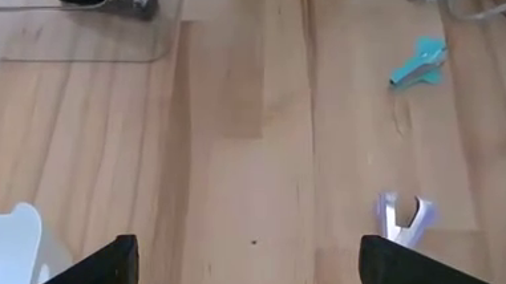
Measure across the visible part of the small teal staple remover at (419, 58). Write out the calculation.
Physical span ≈ 4.2 cm
Endpoints: (419, 37), (419, 81)
Span in pixels = 81 - 37 = 44 px
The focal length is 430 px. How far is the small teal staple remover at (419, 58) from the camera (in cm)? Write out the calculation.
Depth = focal length × physical span / span in pixels = 430 × 4.2 / 44 = 41.0 cm
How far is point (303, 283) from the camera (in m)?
0.348
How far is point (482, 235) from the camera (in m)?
0.350
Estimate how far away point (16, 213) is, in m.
0.321
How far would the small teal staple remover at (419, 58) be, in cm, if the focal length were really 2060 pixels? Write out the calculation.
Depth = focal length × physical span / span in pixels = 2060 × 4.2 / 44 = 196.6 cm
